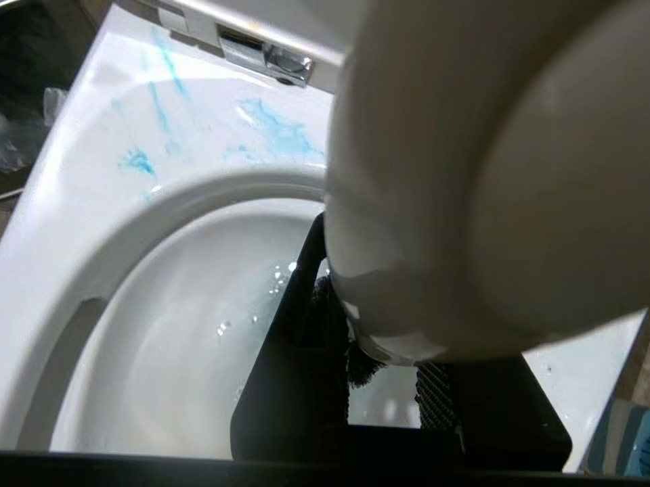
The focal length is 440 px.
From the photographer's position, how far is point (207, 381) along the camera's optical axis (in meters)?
0.41

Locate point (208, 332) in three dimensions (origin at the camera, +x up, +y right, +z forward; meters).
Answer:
(-0.081, -0.106, 0.403)

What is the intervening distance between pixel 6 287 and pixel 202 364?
0.573 feet

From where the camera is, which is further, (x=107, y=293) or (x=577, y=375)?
(x=107, y=293)

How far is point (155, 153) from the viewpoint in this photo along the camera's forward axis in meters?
0.28

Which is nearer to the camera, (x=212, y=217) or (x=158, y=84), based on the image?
(x=158, y=84)

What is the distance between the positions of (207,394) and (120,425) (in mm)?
77

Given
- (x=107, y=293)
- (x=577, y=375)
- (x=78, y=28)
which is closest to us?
(x=577, y=375)

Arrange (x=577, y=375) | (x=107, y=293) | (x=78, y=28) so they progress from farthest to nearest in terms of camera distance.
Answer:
1. (x=78, y=28)
2. (x=107, y=293)
3. (x=577, y=375)

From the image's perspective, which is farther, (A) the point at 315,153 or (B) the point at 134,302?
(B) the point at 134,302

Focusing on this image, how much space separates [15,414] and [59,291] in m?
0.08

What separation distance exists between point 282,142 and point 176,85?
7.8 centimetres

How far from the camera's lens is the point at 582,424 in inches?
10.25

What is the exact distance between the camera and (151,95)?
0.29 metres

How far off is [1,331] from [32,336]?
19 mm

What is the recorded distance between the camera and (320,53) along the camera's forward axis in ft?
0.81

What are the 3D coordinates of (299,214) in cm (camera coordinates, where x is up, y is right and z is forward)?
(2.3, -1.9, 34.9)

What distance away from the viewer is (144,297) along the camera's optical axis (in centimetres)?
34.6

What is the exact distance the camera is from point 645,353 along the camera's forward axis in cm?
62.2

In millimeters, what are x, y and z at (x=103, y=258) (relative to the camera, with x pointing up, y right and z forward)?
(-10, -145, 290)

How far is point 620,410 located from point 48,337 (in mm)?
616

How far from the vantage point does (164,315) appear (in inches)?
14.44

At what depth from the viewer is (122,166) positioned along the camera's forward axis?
285 mm
